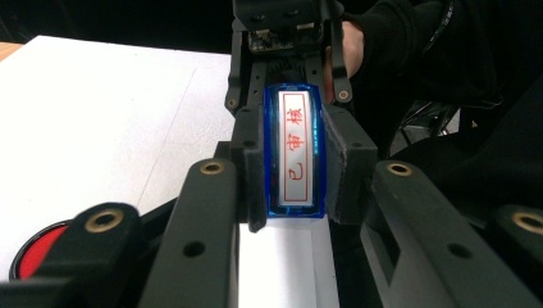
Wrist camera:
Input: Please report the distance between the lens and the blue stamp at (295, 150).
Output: 0.114 meters
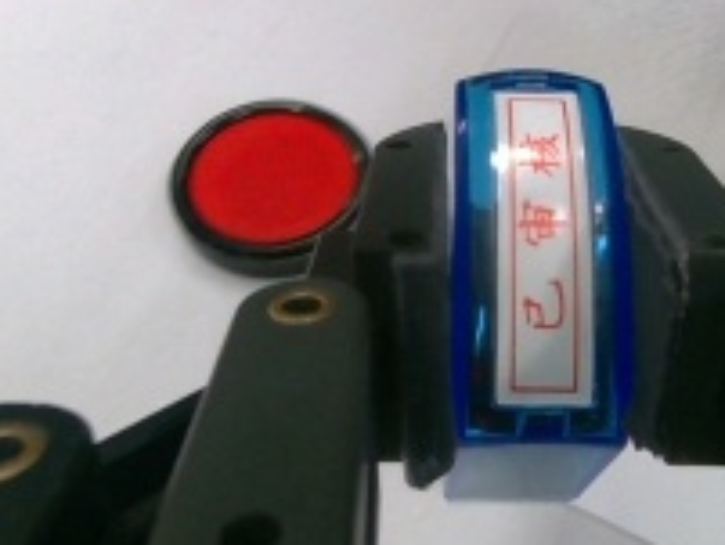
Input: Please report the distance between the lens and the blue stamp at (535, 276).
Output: 0.097 meters
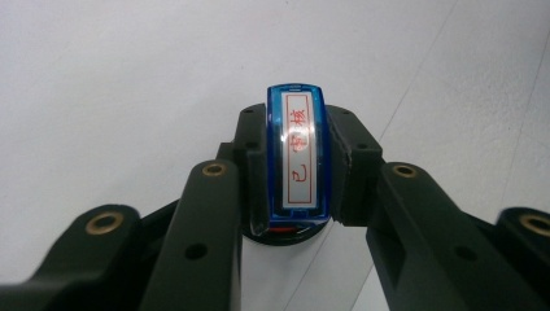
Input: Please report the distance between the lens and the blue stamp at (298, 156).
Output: 0.100 meters
